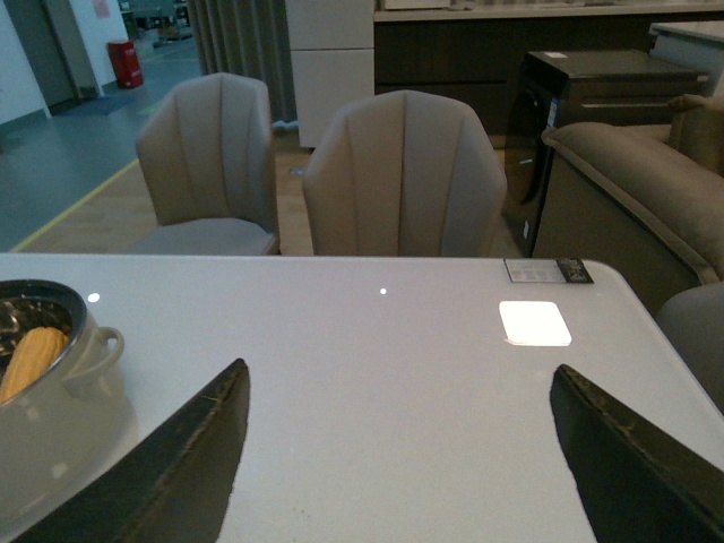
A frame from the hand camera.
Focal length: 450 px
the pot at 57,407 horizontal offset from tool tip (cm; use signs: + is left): 27.9
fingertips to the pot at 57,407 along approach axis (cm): 20.7
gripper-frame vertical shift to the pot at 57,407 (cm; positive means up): -22.8
